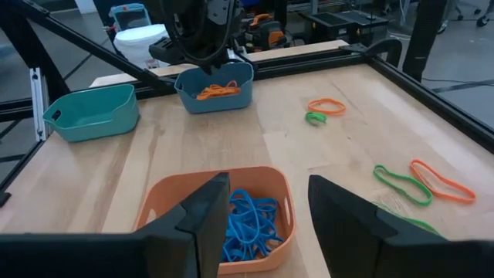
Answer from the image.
To fit around the small blue basket at pixel (194, 80), the fingers should spread 5.7in.
Measured from the camera, the farther of the teal basket at pixel (95, 113) and the orange basket at pixel (259, 180) is the teal basket.
